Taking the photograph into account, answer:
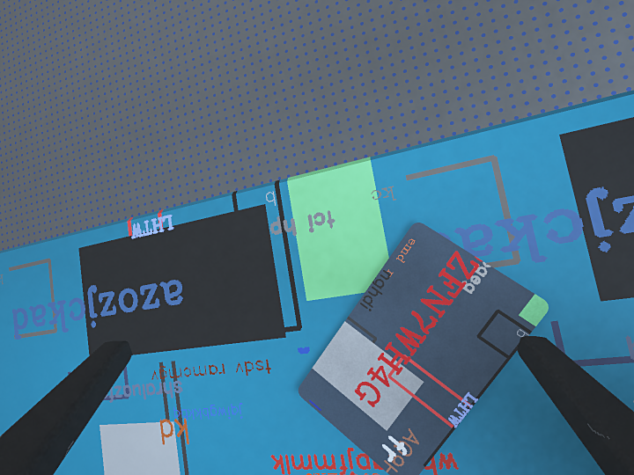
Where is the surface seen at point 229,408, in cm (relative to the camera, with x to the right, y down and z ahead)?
(-3.9, 7.6, 14.8)

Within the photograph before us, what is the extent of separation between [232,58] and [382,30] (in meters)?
0.445

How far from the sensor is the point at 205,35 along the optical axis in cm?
103.9

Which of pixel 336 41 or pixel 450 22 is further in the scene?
pixel 336 41

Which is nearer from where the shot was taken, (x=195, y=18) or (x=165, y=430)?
(x=165, y=430)

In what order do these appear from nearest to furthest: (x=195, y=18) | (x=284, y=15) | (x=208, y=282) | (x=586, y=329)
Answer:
(x=586, y=329) → (x=208, y=282) → (x=284, y=15) → (x=195, y=18)

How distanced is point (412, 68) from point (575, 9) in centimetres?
36.6

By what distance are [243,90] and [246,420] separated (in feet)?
3.316

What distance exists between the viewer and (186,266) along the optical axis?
157mm

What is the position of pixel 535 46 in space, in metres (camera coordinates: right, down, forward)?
(0.510, -0.446, 0.779)

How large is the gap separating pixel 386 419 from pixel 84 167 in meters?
1.355

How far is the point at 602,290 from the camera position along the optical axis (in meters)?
0.111

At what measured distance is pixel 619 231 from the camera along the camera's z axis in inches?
4.35

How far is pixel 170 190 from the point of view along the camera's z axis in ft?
3.444

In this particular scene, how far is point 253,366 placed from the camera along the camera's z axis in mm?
145

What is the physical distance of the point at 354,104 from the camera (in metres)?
0.895

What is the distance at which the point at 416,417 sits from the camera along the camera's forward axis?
12.5 cm
